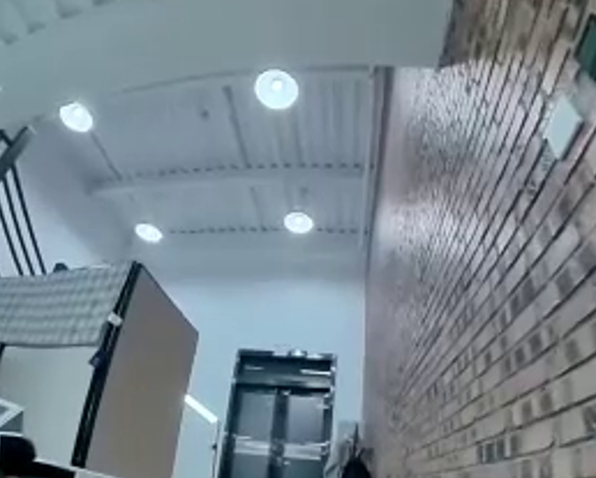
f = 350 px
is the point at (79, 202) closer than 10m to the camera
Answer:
yes
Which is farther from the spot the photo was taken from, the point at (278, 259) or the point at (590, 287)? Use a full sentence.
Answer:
When the point at (278, 259) and the point at (590, 287) are compared by camera distance, the farther is the point at (278, 259).
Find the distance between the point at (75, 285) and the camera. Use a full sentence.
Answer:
Along the camera's viewing axis, the point at (75, 285) is 1.81m out.
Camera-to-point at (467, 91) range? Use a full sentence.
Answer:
The estimated depth of the point at (467, 91) from the camera is 1.15m.
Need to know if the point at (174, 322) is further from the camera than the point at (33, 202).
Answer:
no
